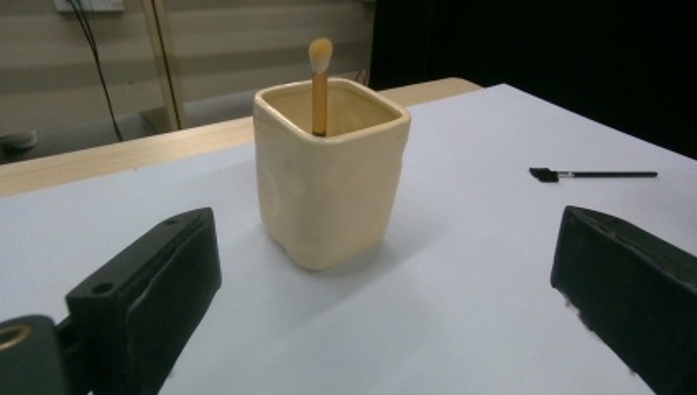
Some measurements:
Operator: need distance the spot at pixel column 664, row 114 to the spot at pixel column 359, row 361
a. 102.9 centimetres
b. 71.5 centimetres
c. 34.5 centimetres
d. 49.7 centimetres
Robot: a. 102.9 centimetres
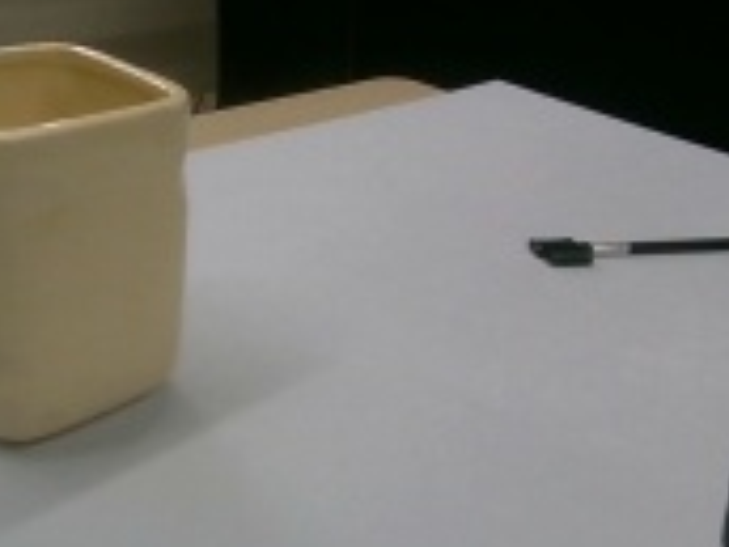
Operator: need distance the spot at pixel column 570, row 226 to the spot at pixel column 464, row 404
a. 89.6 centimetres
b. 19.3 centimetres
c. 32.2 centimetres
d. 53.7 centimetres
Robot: b. 19.3 centimetres
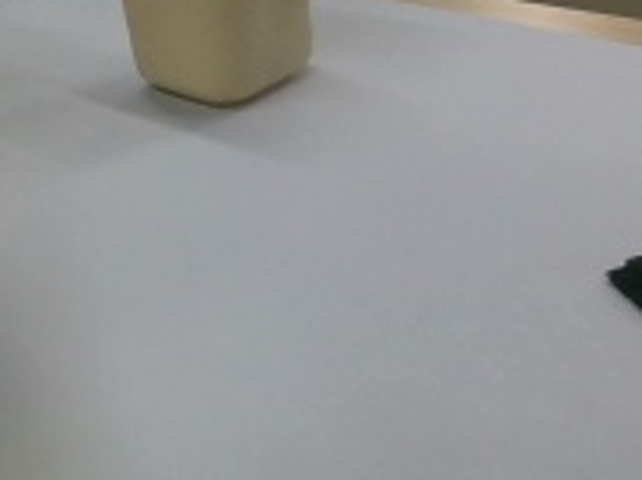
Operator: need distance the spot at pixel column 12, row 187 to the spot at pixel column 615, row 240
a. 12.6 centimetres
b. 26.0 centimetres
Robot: b. 26.0 centimetres
